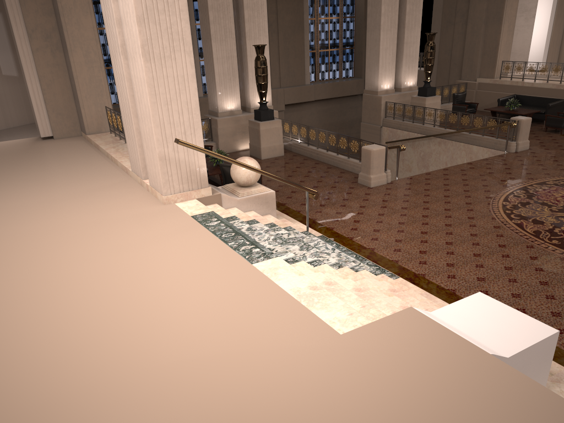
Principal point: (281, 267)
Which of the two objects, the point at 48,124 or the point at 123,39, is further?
the point at 48,124

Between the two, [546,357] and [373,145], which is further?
[373,145]

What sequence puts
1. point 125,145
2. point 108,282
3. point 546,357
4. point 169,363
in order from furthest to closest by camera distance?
point 125,145
point 108,282
point 546,357
point 169,363

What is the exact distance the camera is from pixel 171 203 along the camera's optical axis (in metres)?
7.04

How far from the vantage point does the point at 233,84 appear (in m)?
13.5

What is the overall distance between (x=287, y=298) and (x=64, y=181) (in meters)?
5.74

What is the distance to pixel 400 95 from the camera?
1632 centimetres

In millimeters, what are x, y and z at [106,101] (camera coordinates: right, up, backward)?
(-4119, 3901, -11393)

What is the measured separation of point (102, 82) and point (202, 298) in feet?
28.8

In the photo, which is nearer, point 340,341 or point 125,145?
point 340,341

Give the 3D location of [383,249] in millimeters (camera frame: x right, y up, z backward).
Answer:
(1595, 282, -7615)

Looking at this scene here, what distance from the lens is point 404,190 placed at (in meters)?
10.2

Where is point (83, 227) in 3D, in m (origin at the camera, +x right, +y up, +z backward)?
(-2.58, 0.51, -6.33)

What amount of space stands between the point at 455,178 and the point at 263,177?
435cm

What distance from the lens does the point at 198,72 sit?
19600mm

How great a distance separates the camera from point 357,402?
3.21 m

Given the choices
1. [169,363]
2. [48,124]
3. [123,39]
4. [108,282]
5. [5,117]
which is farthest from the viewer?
[5,117]

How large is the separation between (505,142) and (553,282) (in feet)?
24.2

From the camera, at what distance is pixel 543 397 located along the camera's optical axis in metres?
3.18

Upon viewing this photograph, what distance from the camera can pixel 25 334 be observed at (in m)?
4.13

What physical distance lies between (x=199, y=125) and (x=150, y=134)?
0.70 m

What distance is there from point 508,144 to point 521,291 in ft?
25.2

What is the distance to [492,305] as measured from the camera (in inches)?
177
